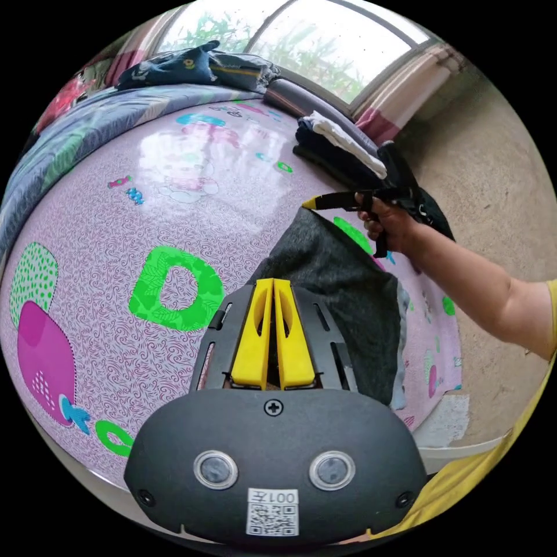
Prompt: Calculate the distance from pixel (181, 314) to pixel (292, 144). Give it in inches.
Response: About 26.1 in

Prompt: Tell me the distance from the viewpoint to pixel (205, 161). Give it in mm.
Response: About 258 mm

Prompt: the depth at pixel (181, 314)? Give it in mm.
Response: About 152 mm

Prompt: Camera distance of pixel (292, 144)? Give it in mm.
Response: About 486 mm

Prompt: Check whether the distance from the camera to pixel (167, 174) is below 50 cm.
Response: Yes

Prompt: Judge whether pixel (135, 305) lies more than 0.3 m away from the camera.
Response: No

